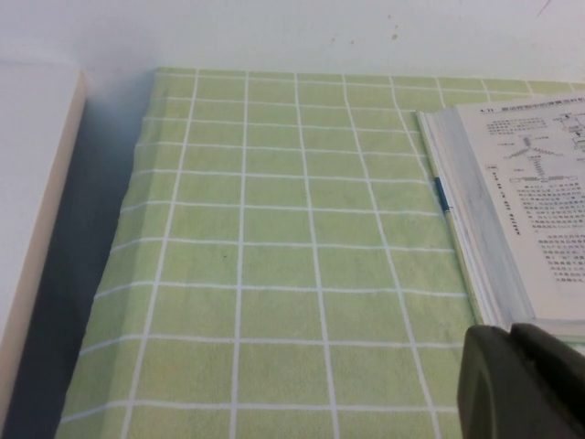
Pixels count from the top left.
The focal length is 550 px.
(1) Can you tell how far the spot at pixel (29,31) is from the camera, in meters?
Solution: About 0.542 m.
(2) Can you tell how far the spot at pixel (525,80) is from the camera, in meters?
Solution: About 0.610 m.
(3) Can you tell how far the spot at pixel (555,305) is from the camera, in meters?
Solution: About 0.336 m.
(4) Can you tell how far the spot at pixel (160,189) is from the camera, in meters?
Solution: About 0.420 m.
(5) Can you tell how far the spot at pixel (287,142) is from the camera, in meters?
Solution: About 0.481 m.
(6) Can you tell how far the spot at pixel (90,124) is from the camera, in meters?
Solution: About 0.618 m.
